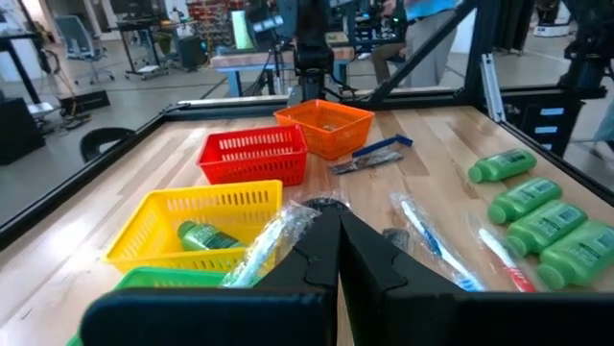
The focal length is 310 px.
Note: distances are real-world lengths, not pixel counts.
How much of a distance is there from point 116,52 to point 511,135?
6184mm

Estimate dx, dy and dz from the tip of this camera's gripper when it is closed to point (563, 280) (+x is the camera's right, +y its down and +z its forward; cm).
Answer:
(22.6, 7.7, 17.5)

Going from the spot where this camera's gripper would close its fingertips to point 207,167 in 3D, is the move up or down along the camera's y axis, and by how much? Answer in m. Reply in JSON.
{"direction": "up", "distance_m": 0.031}

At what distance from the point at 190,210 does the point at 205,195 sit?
0.097ft

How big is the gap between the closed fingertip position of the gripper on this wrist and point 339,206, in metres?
0.319

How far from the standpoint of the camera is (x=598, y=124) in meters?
2.874

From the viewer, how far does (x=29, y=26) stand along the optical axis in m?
4.122

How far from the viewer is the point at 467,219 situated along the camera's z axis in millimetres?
389

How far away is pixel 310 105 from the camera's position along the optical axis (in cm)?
68.2

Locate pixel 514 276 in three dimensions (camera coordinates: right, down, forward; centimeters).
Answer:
(20.5, 10.0, 30.6)

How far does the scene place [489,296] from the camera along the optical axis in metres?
0.036

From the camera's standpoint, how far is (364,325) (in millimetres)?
74

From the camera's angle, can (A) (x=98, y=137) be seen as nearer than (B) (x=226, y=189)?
No

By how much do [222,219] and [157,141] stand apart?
0.427 meters

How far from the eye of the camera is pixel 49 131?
3.909 m

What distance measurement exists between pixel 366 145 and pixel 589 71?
1.946ft

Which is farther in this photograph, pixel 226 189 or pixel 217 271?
pixel 226 189

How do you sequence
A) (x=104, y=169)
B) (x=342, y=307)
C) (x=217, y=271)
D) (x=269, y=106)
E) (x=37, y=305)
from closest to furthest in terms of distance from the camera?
1. (x=217, y=271)
2. (x=342, y=307)
3. (x=37, y=305)
4. (x=104, y=169)
5. (x=269, y=106)

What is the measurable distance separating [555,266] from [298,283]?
0.333 meters

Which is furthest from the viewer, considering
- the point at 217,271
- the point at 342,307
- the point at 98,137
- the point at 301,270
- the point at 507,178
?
the point at 98,137

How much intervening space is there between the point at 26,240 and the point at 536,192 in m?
0.670

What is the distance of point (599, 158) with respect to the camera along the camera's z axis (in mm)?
2685

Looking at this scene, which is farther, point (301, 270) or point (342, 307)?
point (342, 307)

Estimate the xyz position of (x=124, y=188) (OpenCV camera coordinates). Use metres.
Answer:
(-0.317, 0.022, 0.530)

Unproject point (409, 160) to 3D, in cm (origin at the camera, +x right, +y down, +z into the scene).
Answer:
(17.5, -2.6, 54.2)

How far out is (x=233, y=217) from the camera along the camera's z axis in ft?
1.282

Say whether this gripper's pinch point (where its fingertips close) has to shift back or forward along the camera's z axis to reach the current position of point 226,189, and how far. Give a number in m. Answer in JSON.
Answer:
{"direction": "forward", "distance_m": 0.268}
